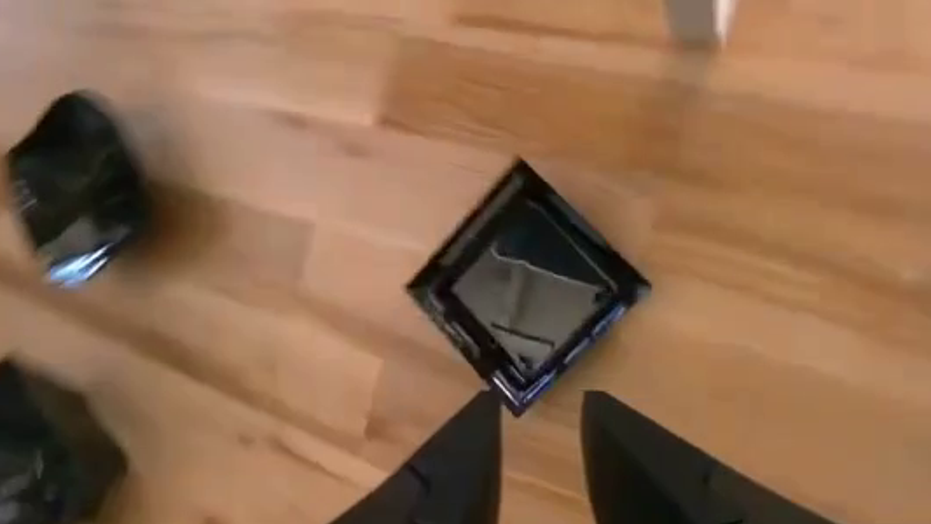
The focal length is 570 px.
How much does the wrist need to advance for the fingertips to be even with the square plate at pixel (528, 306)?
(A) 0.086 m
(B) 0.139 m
A
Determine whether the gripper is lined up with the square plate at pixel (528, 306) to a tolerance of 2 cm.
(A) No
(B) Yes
B
